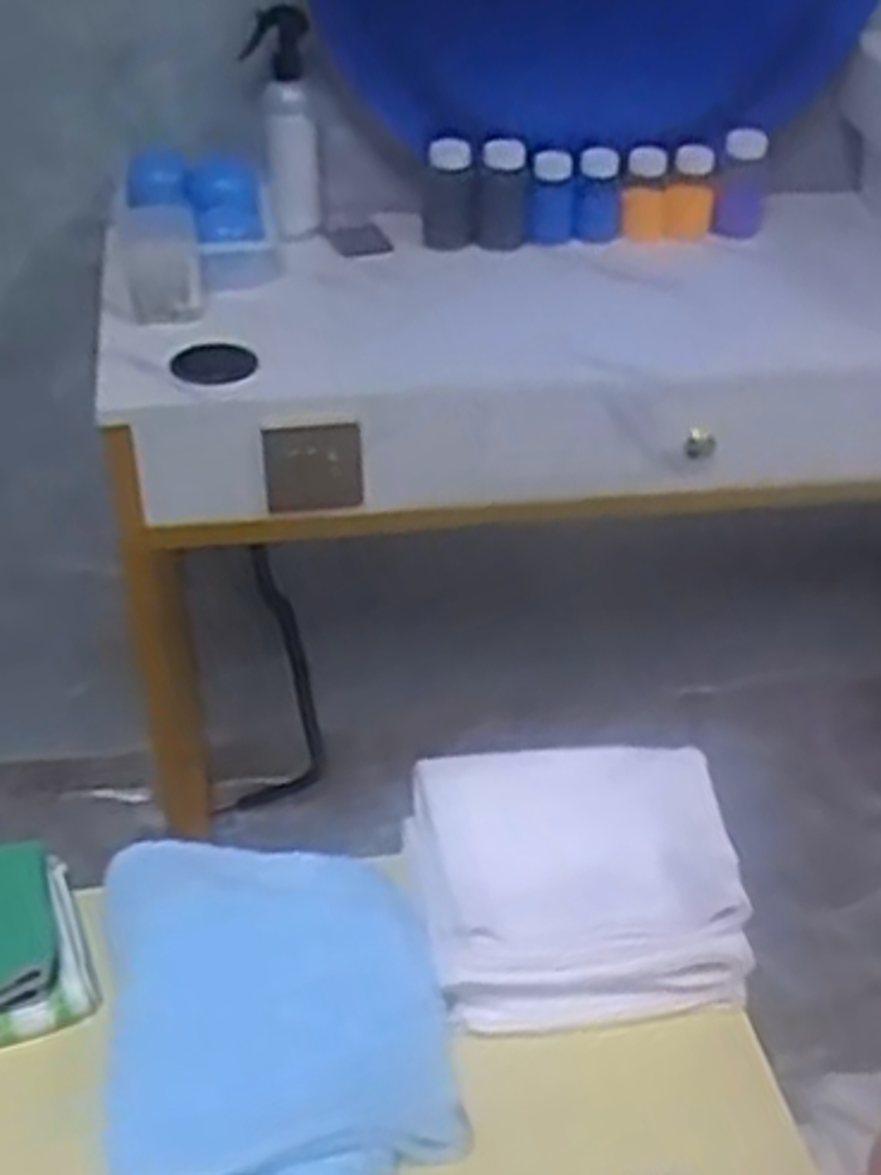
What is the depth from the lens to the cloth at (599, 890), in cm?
82.4
